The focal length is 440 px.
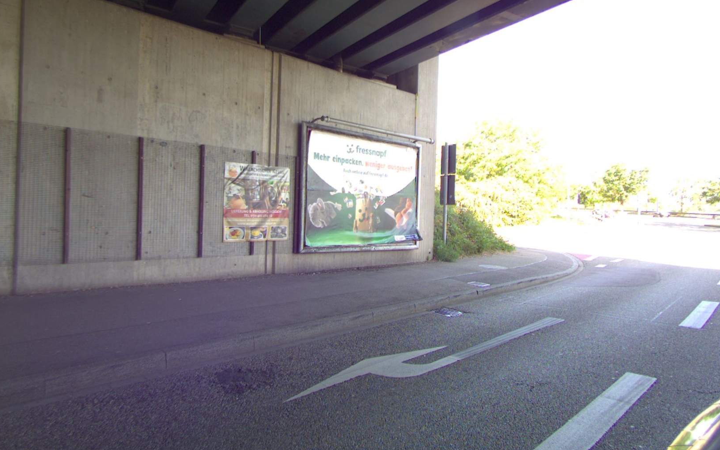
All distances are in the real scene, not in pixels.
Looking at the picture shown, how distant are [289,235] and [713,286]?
9291 mm

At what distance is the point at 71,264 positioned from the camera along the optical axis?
6.66 meters

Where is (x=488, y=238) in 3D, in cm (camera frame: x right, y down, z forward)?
(440, 42, 1529)

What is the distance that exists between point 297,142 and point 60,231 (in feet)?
15.2

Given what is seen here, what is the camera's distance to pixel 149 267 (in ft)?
24.4

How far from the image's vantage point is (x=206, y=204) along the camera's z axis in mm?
8066

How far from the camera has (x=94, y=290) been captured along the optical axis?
21.9ft

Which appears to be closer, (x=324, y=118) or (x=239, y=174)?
(x=239, y=174)

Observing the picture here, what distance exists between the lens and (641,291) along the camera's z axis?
9.33 m

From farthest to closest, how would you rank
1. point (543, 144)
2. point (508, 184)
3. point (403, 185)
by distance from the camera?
1. point (543, 144)
2. point (508, 184)
3. point (403, 185)

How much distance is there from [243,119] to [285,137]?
993mm

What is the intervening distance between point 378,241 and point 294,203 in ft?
8.38

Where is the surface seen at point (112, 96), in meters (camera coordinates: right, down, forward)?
(-4.01, -2.00, 6.93)

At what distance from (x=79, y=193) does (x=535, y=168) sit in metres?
54.8

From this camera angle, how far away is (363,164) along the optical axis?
10551 mm

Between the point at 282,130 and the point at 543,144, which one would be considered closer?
the point at 282,130

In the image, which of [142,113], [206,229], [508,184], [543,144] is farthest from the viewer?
[543,144]

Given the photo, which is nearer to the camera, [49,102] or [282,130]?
[49,102]

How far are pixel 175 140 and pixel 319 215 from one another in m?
3.37

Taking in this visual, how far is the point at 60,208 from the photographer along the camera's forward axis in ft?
21.4

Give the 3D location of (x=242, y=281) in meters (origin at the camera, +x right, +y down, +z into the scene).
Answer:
(-2.16, 0.99, 8.01)

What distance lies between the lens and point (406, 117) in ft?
38.1

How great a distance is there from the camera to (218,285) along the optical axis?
25.0 feet
